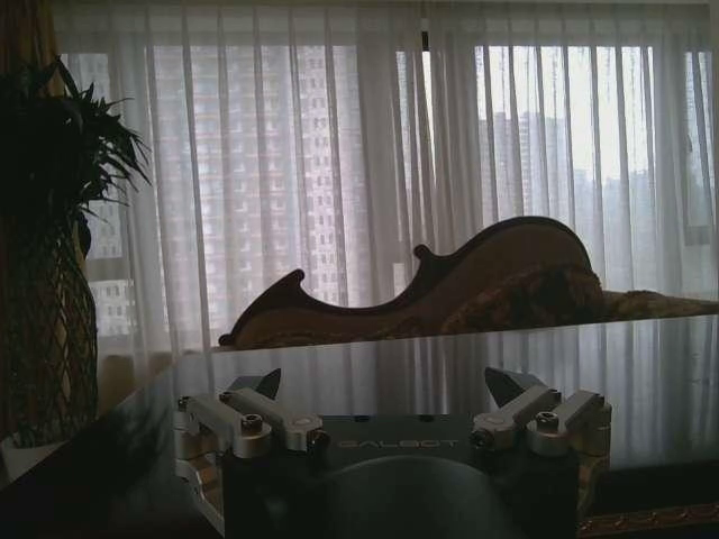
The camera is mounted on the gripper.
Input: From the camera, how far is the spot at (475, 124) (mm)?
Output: Estimated at 2587 mm.
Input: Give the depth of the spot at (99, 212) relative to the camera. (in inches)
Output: Roughly 92.3 in.
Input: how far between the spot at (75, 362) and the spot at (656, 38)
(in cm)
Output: Around 358.8 cm.
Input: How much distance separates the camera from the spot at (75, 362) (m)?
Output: About 1.778 m from the camera.
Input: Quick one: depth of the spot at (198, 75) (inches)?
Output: It's roughly 93.1 in from the lens.
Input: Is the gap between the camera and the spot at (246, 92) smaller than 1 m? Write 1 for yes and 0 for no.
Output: 0
